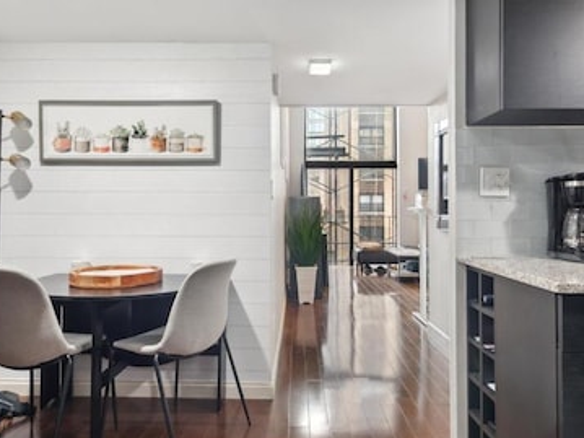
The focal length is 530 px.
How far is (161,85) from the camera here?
11.1ft

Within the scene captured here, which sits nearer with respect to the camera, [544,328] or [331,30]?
[544,328]

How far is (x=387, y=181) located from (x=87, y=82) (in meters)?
7.14

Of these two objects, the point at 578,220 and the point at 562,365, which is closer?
the point at 562,365

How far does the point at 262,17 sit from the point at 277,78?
127 cm

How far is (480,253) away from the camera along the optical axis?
7.91ft

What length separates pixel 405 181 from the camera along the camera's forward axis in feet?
31.5

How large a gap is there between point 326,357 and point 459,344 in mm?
1940

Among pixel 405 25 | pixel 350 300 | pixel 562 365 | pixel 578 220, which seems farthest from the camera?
pixel 350 300

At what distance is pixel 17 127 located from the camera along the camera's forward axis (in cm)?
338

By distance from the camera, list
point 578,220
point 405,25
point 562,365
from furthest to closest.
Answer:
point 405,25, point 578,220, point 562,365

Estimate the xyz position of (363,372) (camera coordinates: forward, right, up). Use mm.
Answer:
(3869, 518, -1108)

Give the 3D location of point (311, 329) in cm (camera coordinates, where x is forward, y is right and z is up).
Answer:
(527, 19, -109)

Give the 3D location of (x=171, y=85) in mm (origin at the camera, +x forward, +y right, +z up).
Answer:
(3380, -767, 849)

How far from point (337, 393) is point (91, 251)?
1820 millimetres

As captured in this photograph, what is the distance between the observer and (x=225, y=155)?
11.1 ft

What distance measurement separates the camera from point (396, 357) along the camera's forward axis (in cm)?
424

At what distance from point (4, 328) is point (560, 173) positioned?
2574 mm

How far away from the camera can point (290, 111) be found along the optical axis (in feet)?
28.2

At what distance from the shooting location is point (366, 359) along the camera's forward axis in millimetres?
4208

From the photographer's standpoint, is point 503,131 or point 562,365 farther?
point 503,131

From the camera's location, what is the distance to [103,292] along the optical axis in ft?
8.51

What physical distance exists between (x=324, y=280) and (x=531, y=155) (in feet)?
17.5
